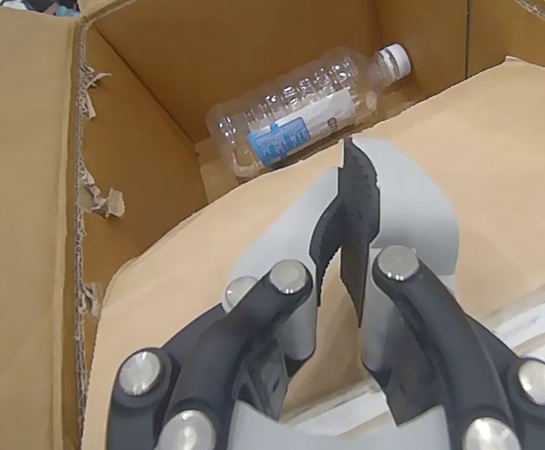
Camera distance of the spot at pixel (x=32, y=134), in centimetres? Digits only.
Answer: 22.1
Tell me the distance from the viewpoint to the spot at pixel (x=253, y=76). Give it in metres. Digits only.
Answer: 0.370
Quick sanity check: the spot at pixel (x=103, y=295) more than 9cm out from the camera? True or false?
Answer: true
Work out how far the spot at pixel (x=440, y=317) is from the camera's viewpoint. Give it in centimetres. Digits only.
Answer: 7.5
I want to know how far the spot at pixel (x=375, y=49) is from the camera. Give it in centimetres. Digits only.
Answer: 37.2
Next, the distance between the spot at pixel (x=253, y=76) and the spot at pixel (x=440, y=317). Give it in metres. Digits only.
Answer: 0.337
